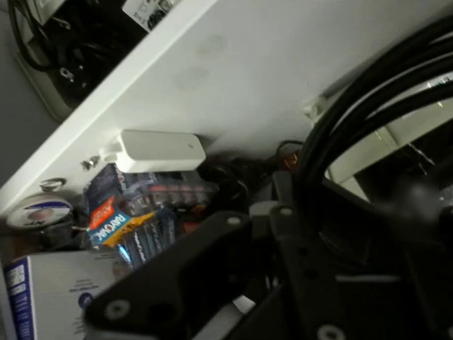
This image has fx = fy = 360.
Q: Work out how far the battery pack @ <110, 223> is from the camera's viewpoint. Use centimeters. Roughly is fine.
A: 26 cm
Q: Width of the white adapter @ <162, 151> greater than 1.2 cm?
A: yep
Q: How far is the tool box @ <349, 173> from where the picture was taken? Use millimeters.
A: 270 mm
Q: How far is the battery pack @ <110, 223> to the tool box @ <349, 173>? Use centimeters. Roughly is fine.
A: 18 cm
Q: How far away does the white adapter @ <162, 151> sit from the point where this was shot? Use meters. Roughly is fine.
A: 0.27 m
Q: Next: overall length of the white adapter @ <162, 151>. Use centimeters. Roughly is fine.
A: 8 cm
